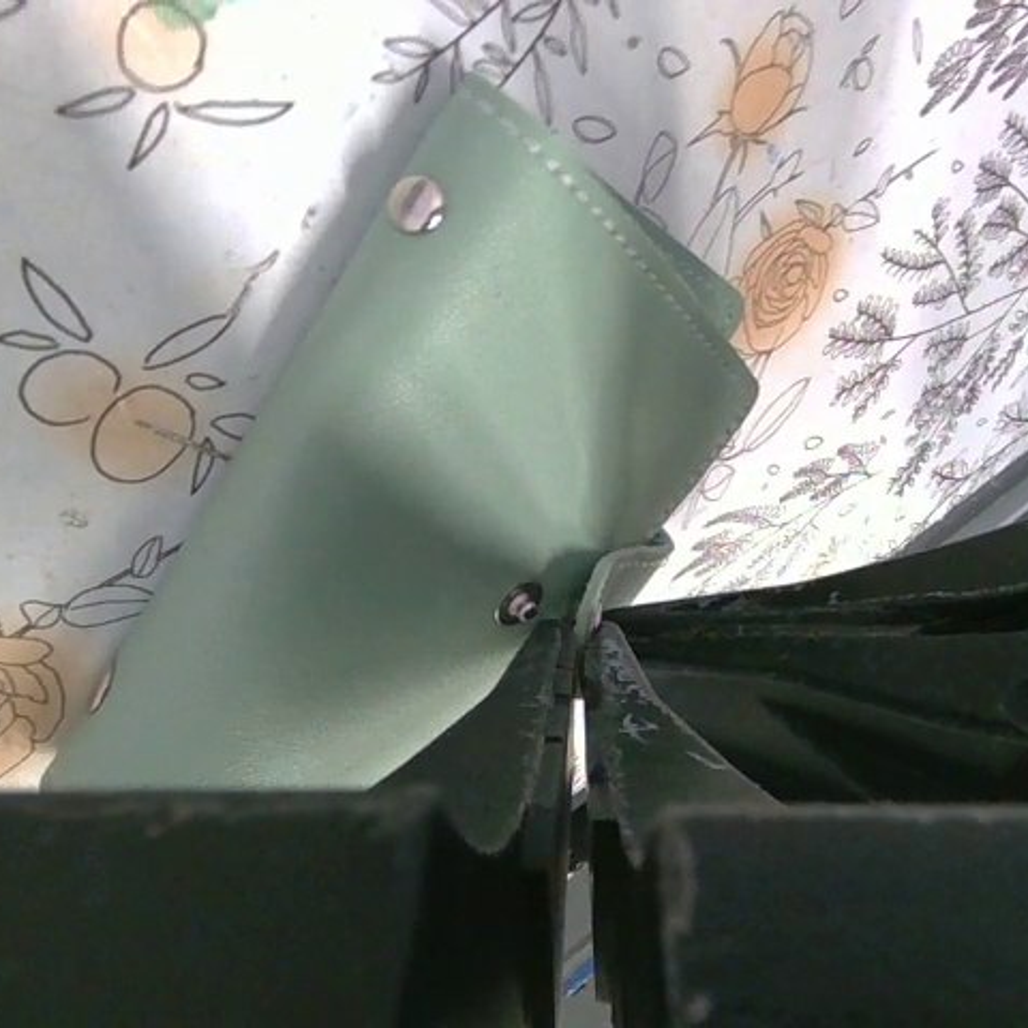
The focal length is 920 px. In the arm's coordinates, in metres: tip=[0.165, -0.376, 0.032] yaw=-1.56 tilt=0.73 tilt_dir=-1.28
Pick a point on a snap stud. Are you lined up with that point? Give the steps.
Snap stud: at (519, 611)
Where the gripper would land if lowered vertically: (496, 571)
Offset right in the picture: about -0.008 m (as if seen from straight overhead; perspective puts the point's pixel right of the landing spot)
Offset up in the picture: about 0.007 m (as if seen from straight overhead; perspective puts the point's pixel below the landing spot)
Picture right, in the arm's axes = (cos(yaw), sin(yaw)) = (cos(-1.56), sin(-1.56)) = (0.011, -1.000)
Picture up, in the arm's axes = (-sin(yaw), cos(yaw)) = (1.000, 0.011)
Move = offset right * picture right + offset up * picture up = -0.008 * (0.011, -1.000) + 0.007 * (1.000, 0.011) = (0.007, 0.008) m
Target = tip + move = (0.165, -0.376) + (0.007, 0.008) = (0.172, -0.368) m
Distance to move = sqrt(0.007^2 + 0.008^2) = 0.011 m
Lined up (within 0.02 m)? 0.011 < 0.02, so yes
